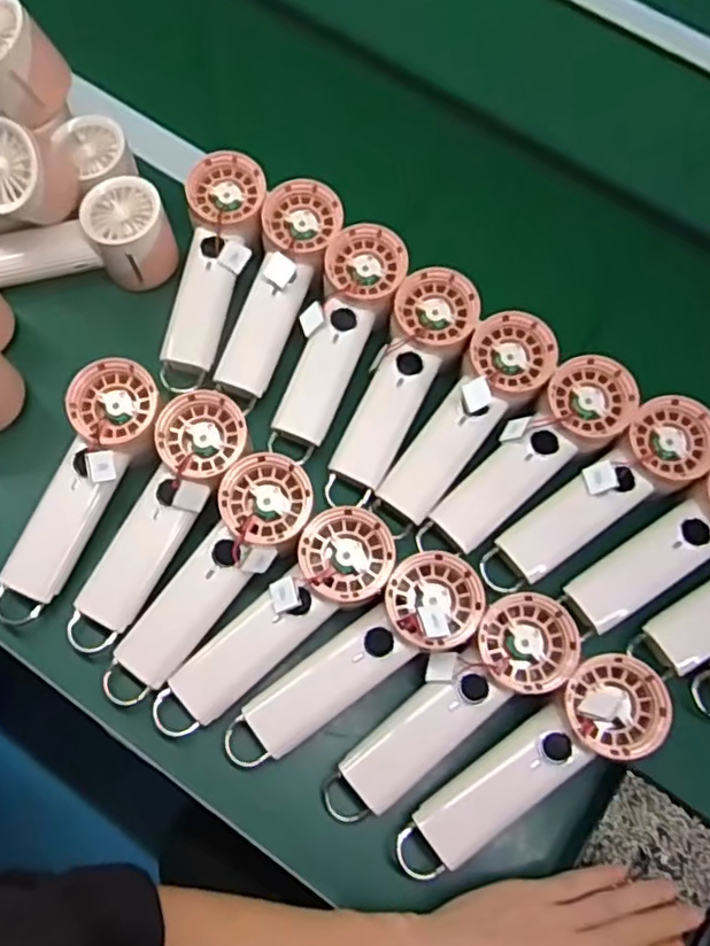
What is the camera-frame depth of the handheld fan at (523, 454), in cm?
51.4
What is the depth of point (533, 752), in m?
0.431
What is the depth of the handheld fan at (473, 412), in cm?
52.2
